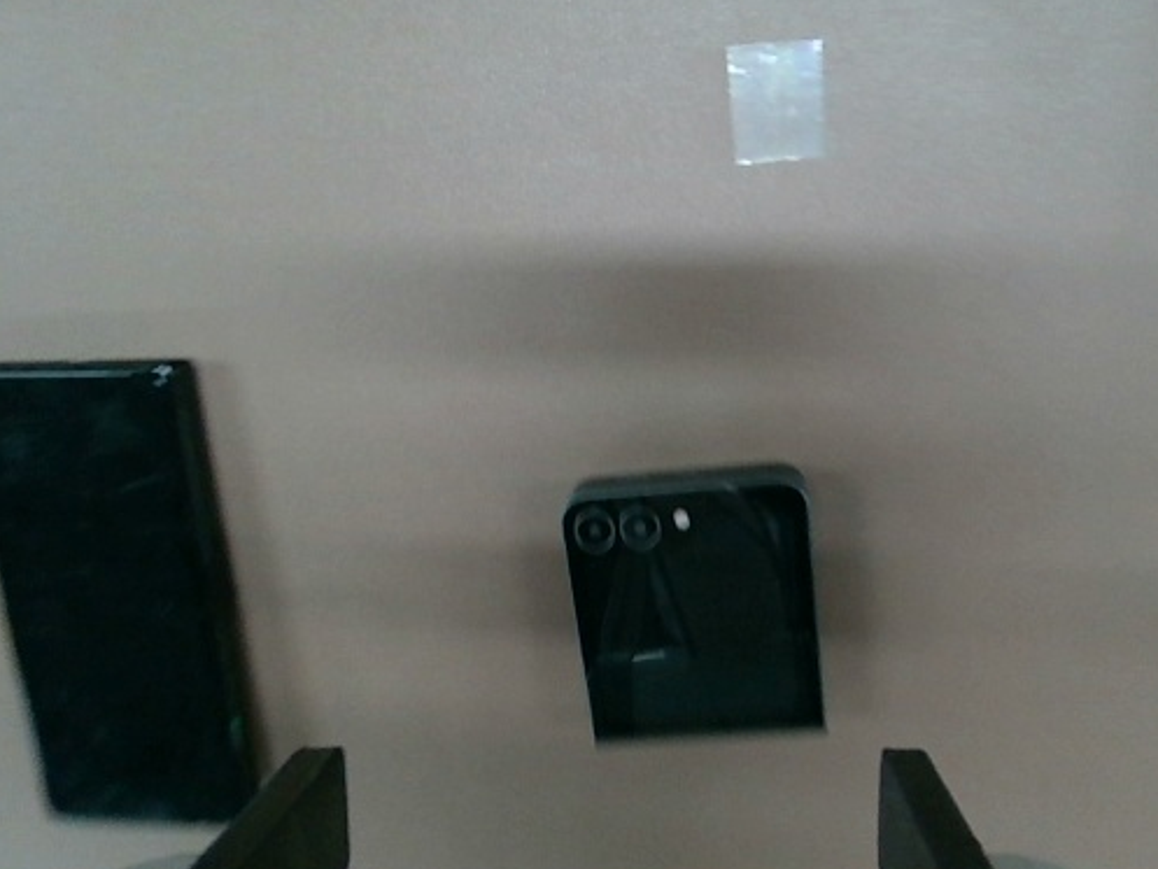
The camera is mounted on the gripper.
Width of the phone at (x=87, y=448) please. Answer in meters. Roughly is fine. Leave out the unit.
0.08
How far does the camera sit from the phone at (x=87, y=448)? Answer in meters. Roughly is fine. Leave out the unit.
0.27
